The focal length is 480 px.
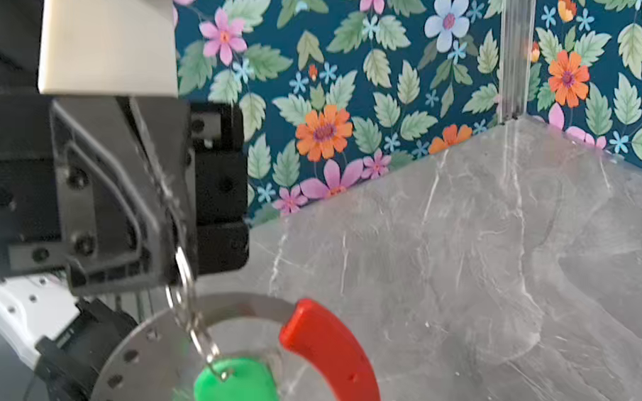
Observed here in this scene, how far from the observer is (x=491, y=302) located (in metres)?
0.560

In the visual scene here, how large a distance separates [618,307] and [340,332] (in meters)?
0.498

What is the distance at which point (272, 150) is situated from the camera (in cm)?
81.0

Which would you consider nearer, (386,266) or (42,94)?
(42,94)

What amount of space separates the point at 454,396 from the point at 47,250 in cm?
41.4

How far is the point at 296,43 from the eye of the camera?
752 millimetres

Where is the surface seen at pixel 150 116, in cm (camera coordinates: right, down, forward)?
(-5.6, -2.6, 16.0)

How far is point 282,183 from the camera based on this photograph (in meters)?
0.843

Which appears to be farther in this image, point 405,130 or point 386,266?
point 405,130

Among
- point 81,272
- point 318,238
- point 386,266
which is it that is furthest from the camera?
point 318,238

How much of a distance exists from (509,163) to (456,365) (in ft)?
1.278

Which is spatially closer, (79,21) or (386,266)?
(79,21)

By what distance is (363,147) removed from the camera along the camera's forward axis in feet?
2.876

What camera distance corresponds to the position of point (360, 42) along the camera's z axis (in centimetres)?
79.1

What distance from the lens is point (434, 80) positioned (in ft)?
2.875

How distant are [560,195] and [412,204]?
206 mm

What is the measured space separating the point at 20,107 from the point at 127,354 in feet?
0.281

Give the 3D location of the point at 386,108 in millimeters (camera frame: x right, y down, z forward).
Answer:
(118, -150, 863)

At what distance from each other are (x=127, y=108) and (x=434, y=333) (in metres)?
0.455

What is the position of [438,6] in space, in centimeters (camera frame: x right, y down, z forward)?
(19.4, -29.8, 81.8)

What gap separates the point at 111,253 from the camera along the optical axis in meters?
0.160

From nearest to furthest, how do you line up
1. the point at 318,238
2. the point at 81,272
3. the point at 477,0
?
the point at 81,272
the point at 318,238
the point at 477,0

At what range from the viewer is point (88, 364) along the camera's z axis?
419 millimetres
